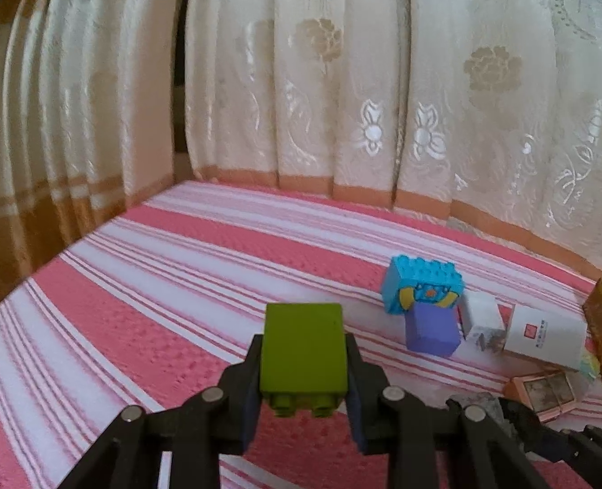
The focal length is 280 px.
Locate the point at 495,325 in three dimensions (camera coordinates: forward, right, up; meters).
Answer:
(0.179, 0.163, -0.063)

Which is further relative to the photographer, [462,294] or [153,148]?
[153,148]

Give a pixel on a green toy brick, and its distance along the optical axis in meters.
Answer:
(304, 348), 0.094 meters

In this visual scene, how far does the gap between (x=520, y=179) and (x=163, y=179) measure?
0.602 meters

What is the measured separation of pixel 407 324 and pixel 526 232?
0.325 m

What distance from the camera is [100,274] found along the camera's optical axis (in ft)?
0.794

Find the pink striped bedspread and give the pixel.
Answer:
(132, 326)

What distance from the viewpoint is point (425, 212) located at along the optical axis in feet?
1.288

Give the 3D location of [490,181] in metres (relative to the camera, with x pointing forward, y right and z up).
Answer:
(0.337, 0.285, 0.104)

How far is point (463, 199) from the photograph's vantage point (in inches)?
14.91

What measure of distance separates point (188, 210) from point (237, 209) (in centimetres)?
7.5

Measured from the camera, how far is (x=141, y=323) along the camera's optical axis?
0.191m

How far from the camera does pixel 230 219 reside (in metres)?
0.359

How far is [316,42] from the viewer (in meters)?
0.324

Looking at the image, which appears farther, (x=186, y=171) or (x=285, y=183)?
(x=186, y=171)

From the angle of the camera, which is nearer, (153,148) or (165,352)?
(165,352)

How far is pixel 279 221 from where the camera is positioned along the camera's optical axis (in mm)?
361

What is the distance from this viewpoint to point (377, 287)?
0.250 meters

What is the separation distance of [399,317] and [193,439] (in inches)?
7.81
